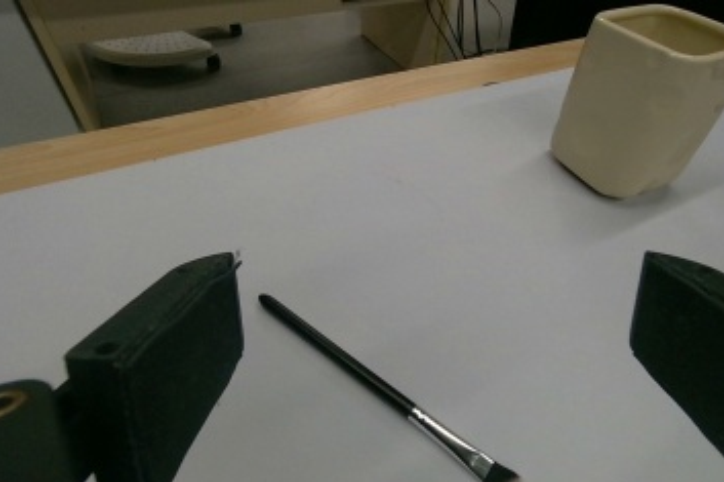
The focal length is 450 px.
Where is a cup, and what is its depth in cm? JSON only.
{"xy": [653, 97], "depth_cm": 26.6}
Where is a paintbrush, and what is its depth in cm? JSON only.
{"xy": [386, 388], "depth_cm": 21.0}
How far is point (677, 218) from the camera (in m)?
0.317
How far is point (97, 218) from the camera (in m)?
0.282
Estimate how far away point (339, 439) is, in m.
0.196
